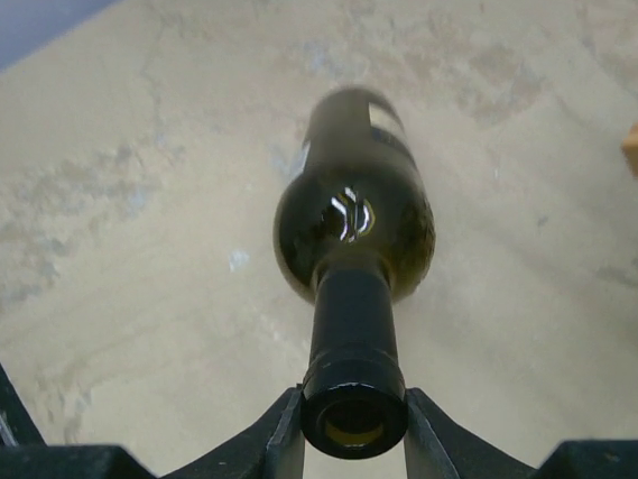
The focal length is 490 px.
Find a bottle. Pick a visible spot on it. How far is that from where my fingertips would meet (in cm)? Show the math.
Where the fingertips would meet: at (355, 394), depth ≈ 14.6 cm
Bottle: at (352, 237), depth ≈ 18.7 cm
Ahead = object depth - fingertip depth = 18.7 - 14.6 = 4.1 cm
Right of the fingertips ≈ -0.2 cm
Down from the fingertips ≈ -5.0 cm
Straight-line distance = √(ahead² + right² + down²) = √(4.1² + (-0.2)² + (-5.0)²) = 6.5 cm
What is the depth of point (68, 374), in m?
0.347
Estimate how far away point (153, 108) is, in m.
0.443
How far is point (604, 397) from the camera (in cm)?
31.4
